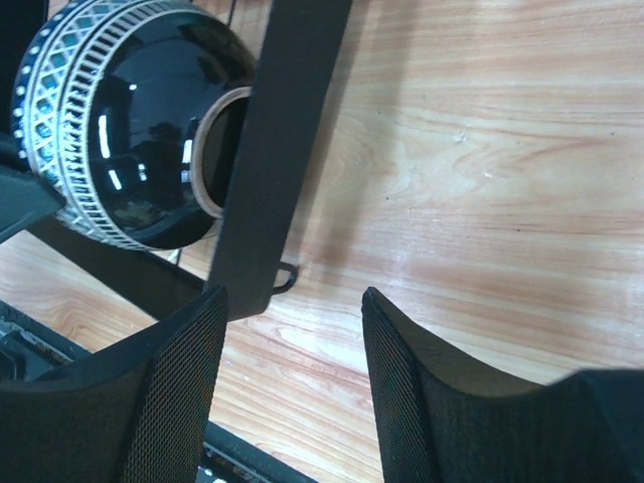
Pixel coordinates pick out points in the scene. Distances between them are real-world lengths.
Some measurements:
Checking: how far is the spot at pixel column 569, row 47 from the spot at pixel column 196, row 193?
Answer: 15.3 centimeters
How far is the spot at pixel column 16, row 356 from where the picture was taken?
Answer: 42.4 centimeters
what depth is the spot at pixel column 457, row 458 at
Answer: 5.7 centimeters
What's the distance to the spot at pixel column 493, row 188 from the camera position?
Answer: 18.3 centimeters
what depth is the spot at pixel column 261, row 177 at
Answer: 17.4 centimeters
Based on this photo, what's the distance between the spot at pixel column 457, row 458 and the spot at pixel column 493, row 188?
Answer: 14.7 centimeters
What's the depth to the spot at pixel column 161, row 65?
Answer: 14.9 centimeters
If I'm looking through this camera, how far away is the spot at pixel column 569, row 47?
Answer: 16.7 centimeters
